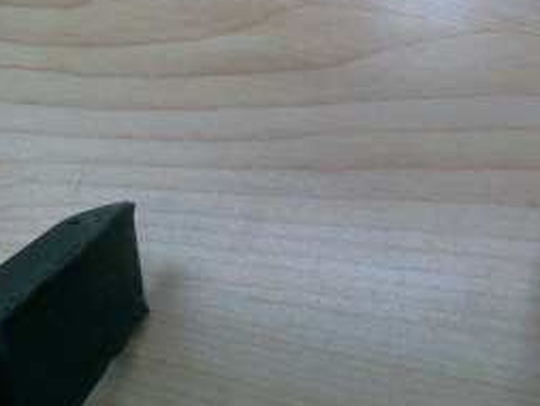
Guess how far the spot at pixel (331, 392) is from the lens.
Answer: About 9.0 cm
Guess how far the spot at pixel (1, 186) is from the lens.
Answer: About 11.9 cm
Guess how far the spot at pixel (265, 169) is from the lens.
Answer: About 11.2 cm
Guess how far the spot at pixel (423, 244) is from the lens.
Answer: About 10.0 cm
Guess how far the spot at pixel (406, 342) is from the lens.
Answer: About 9.2 cm
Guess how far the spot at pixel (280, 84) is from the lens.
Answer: About 12.3 cm
